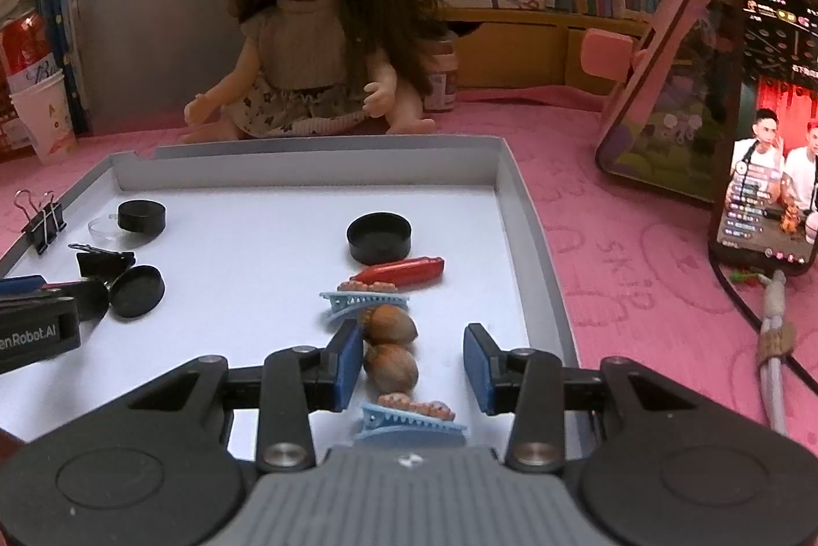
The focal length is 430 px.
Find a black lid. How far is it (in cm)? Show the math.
Pixel: (380, 238)
Edges: (349, 243), (411, 232)
Size in the image = sqrt((411 - 349)^2 + (243 - 232)^2) = 63 px
True size ≈ 3.3 cm
Distance = focal length * true size / size in the image = 430 * 3.3 / 63 = 22.5 cm
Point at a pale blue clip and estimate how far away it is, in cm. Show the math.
Pixel: (344, 303)
Edges: (330, 305), (407, 299)
Size in the image = sqrt((407 - 330)^2 + (305 - 299)^2) = 77 px
True size ≈ 3.5 cm
Distance = focal length * true size / size in the image = 430 * 3.5 / 77 = 19.5 cm
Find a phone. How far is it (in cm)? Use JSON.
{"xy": [777, 173], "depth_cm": 18.1}
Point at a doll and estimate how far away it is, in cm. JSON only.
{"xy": [335, 3], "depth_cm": 31.6}
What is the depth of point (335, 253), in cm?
22.9
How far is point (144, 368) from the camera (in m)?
0.163
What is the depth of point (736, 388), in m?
0.144
